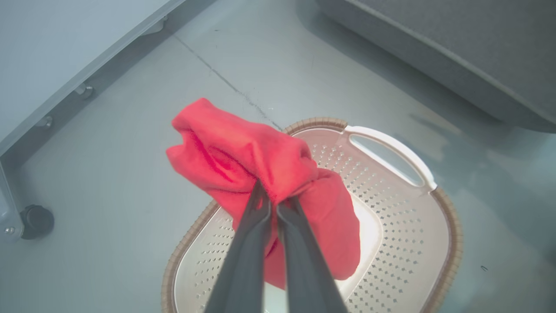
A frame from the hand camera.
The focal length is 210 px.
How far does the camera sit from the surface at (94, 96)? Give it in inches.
18.4 in.
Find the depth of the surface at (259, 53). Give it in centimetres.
47.3 cm.
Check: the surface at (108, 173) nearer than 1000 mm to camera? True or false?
True.
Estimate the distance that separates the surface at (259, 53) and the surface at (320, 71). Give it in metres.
0.142 m.
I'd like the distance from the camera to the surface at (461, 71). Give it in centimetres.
28.5 cm.
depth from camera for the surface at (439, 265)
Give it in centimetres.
19.8 cm.
